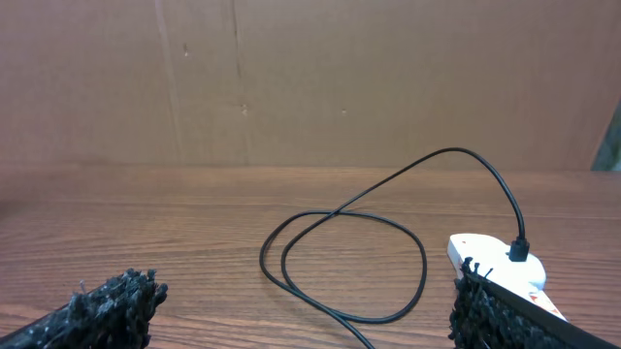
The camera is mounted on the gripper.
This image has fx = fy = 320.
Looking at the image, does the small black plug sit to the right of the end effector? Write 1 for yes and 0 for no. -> 1
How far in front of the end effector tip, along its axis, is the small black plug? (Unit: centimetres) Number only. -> 16.0
